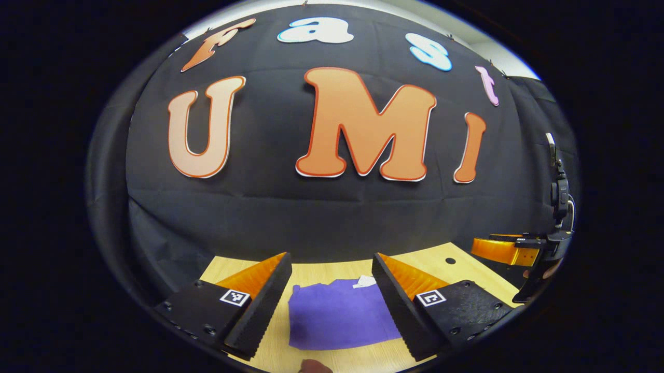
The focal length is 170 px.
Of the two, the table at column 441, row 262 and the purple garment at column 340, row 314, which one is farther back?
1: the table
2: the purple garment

1

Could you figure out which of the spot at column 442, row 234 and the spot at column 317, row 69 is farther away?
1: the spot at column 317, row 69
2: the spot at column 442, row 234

2

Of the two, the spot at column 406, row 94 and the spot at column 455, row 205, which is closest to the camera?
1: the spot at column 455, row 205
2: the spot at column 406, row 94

2

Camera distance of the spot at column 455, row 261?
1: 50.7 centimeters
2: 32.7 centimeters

1

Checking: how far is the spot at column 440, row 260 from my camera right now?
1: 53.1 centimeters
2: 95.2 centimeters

1

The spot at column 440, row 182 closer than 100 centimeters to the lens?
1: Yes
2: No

1

